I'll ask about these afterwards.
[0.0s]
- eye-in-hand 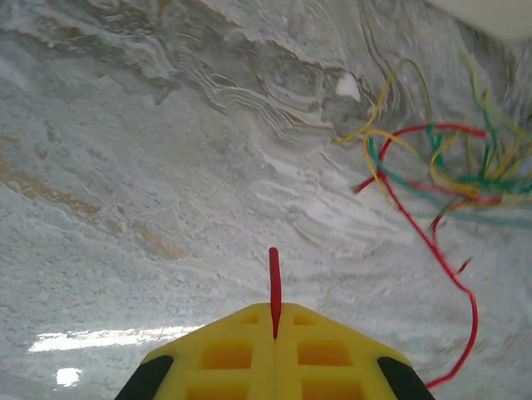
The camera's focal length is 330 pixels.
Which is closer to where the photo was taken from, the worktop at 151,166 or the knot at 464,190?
The worktop at 151,166 and the knot at 464,190 differ in depth, and the closer of them is the worktop.
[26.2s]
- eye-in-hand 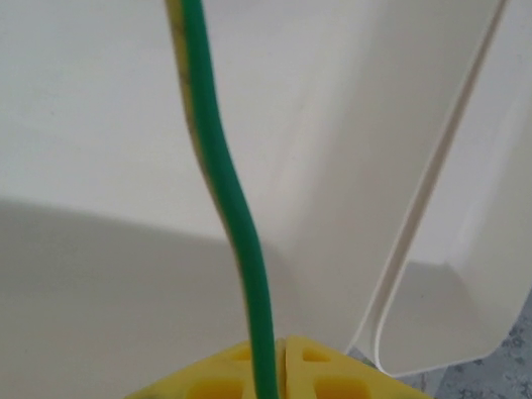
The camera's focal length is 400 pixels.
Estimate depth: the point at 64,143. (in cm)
The image puts the point at 64,143 at a depth of 17 cm.
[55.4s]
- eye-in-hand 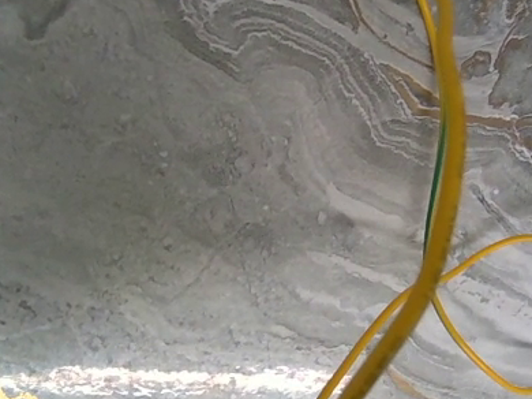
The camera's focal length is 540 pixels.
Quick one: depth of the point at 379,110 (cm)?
The camera's distance to the point at 379,110 comes out to 13 cm.
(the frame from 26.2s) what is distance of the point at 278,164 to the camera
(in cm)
Measured from the camera, the point at 278,164 is 24 cm away.
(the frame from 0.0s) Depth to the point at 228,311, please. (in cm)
In camera coordinates, the point at 228,311 has a depth of 21 cm.
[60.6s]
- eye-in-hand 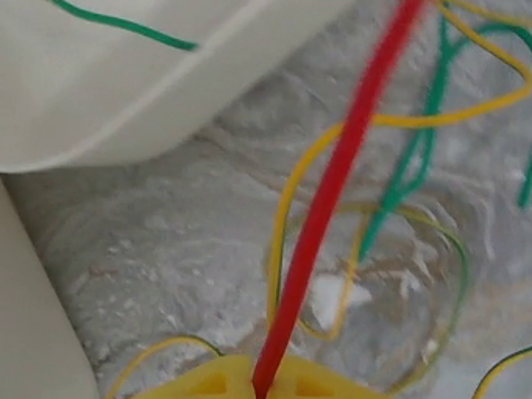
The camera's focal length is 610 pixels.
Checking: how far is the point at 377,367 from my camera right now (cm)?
The camera is separated from the point at 377,367 by 22 cm.
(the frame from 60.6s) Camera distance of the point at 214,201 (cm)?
The camera sees the point at 214,201 at a depth of 24 cm.
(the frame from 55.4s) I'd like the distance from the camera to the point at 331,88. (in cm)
The point at 331,88 appears at a camera distance of 13 cm.
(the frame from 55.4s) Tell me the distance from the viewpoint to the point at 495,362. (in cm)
The point at 495,362 is at a depth of 16 cm.
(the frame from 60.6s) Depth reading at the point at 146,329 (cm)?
The scene depth at the point at 146,329 is 24 cm.
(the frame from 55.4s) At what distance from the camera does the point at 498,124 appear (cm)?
The estimated depth of the point at 498,124 from the camera is 14 cm.
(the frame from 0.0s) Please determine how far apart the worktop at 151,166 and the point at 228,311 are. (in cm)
In the real scene, the worktop at 151,166 and the point at 228,311 are separated by 10 cm, point to point.
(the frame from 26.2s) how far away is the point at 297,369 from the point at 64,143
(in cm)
Between the point at 64,143 and the point at 297,369, the distance is 14 cm.
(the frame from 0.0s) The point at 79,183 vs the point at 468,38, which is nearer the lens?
Comparing the point at 79,183 and the point at 468,38, the smaller distance from the camera belongs to the point at 79,183.
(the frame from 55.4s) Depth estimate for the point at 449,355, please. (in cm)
The distance from the camera to the point at 449,355 is 15 cm.
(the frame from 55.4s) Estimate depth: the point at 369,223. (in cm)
The point at 369,223 lies at roughly 14 cm from the camera.
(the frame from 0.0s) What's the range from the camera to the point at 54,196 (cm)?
The depth of the point at 54,196 is 17 cm.
